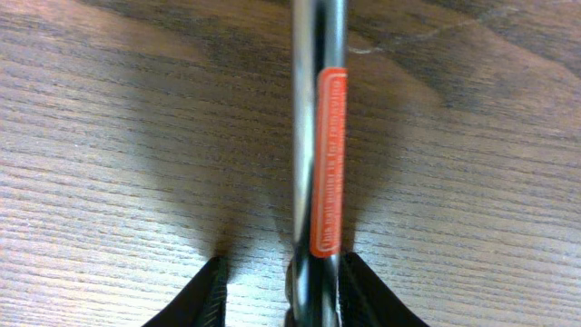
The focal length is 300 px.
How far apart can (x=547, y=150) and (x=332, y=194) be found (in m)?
0.07

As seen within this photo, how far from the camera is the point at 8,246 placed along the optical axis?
0.09m

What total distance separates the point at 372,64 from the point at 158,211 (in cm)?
7.5

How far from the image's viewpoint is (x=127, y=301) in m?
0.11

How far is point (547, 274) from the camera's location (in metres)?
0.11

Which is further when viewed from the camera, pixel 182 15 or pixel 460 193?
pixel 460 193

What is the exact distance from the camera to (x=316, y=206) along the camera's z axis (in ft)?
0.25

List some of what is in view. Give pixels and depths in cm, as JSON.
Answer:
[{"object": "orange label", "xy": [329, 155], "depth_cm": 7.3}]

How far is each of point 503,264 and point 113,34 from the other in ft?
0.46

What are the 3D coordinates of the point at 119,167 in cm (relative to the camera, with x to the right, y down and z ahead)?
(-4.9, 0.1, 8.4)

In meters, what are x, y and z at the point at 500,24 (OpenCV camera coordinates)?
(0.050, -0.034, 0.070)

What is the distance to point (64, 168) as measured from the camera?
0.273ft

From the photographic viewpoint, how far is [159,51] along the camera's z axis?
7.1 centimetres

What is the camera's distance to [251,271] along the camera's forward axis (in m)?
0.10

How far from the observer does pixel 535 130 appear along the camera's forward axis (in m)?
0.08

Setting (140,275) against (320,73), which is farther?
(140,275)

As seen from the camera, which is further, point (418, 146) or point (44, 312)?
point (44, 312)

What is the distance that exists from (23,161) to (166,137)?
0.138 feet
